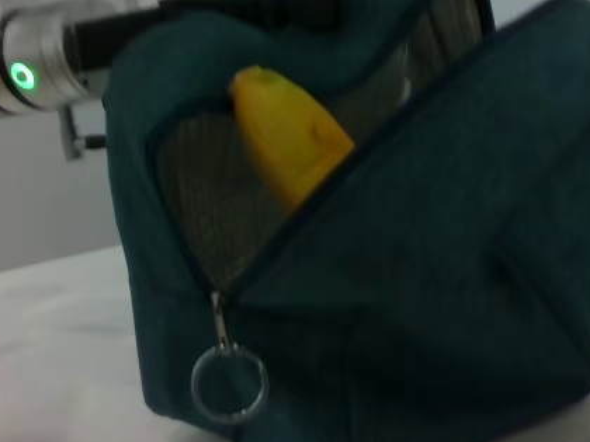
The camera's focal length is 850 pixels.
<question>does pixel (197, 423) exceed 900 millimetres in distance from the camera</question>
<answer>Nope.</answer>
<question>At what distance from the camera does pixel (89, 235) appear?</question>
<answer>~1530 millimetres.</answer>
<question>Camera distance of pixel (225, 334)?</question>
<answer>~345 millimetres.</answer>
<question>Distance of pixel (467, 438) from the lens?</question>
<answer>~378 millimetres.</answer>
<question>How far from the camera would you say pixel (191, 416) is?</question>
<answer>~386 millimetres.</answer>
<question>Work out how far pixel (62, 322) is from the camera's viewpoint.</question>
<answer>~626 millimetres.</answer>
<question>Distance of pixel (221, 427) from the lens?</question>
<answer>~390 millimetres.</answer>
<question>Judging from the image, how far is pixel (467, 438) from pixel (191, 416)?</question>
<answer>~123 millimetres.</answer>
